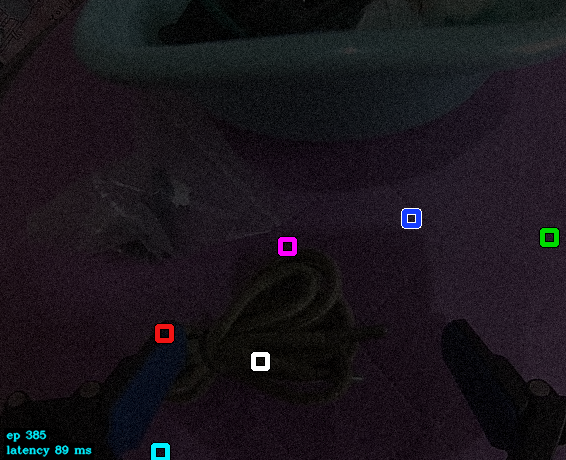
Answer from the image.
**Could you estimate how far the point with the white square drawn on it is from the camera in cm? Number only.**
11.0

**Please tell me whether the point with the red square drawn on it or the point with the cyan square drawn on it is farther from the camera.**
point with the cyan square drawn on it

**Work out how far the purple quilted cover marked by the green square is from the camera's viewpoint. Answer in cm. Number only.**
11.4

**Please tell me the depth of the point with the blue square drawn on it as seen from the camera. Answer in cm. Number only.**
13.7

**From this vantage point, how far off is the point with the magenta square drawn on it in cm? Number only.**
14.7

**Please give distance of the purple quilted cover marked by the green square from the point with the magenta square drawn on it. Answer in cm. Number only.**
13.6

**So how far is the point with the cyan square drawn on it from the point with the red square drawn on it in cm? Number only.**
9.3

